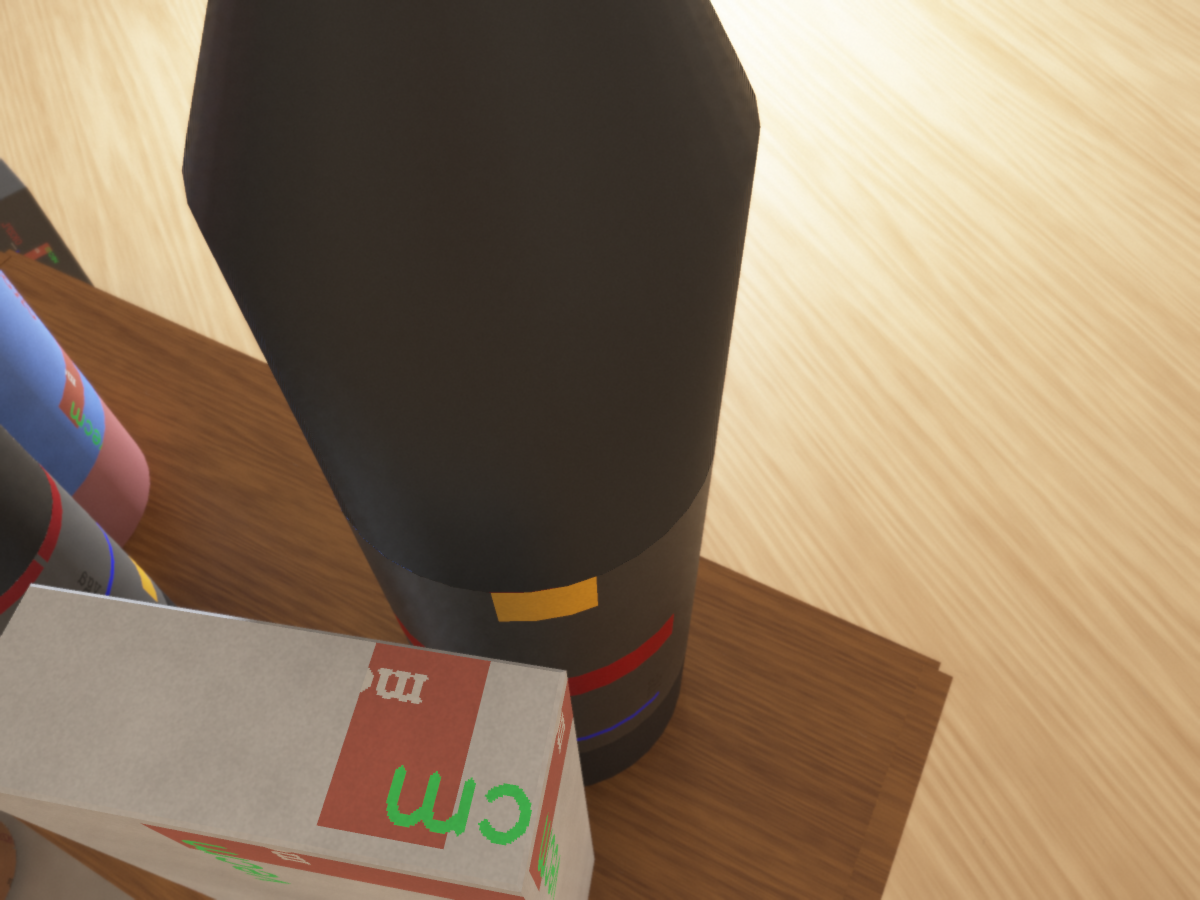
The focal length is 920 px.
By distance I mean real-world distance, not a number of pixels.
* **the spot at pixel (1196, 279)–the spot at pixel (477, 205) distance:** 1242 millimeters
* **the spot at pixel (426, 722) depth value:** 152 millimeters
* **the spot at pixel (477, 205) range from camera:** 111 millimeters
* **farther item, the spot at pixel (419, 576) vs the spot at pixel (1059, 287):** The spot at pixel (1059, 287)
* **the spot at pixel (1196, 279) or the spot at pixel (485, 685) farther away:** The spot at pixel (1196, 279)
* **the spot at pixel (691, 853) depth from viewpoint:** 299 millimeters
